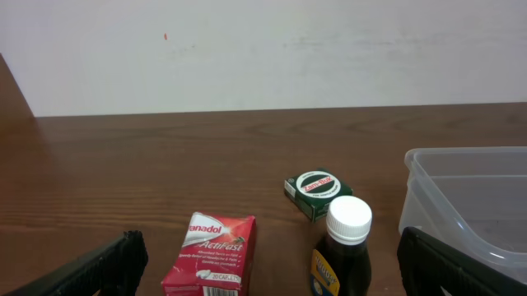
Prompt: After exchanging the two side halves of this picture, would the right half contain the white cap at column 348, row 220?
A: yes B: no
Response: B: no

Prompt: Would the white cap at column 348, row 220 get closer to the centre if the camera's view shifted left?
A: yes B: no
Response: B: no

Prompt: Tearing strips off a print of this image starting at its top, which of the white cap at column 348, row 220 or the bottle at column 341, row 267 is torn away first?
A: the white cap B: the bottle
Response: A: the white cap

